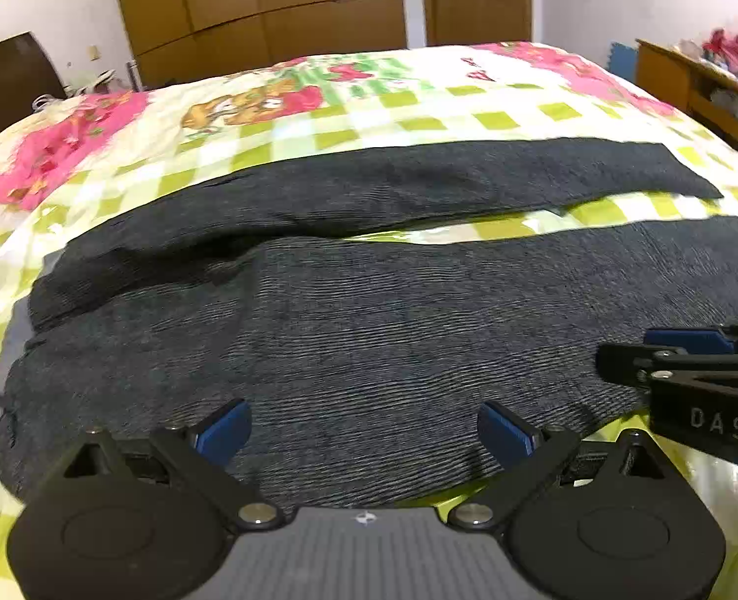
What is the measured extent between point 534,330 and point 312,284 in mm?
149

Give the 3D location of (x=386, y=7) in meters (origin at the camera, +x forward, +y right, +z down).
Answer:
(1.660, 0.104, -1.725)

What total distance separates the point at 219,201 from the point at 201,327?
0.124 m

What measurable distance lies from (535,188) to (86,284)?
416 mm

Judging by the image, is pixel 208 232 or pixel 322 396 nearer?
pixel 322 396

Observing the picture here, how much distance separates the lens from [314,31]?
1710 mm

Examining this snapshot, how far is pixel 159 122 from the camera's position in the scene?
70.8cm

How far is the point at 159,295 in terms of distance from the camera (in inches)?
10.20

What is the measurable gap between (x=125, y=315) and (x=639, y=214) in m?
0.478

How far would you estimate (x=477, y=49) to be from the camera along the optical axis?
3.068 feet

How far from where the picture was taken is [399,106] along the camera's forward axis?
496mm

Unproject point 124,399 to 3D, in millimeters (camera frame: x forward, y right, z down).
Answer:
(200, -164, 64)

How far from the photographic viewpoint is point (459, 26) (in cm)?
213.2

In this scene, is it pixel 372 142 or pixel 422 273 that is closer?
pixel 422 273

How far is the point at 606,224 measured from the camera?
11.27 inches

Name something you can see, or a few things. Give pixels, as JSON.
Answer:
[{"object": "wooden cabinet", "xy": [697, 93]}]

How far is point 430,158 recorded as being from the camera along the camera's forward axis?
1.071ft

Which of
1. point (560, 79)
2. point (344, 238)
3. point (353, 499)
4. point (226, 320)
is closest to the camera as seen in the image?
point (353, 499)
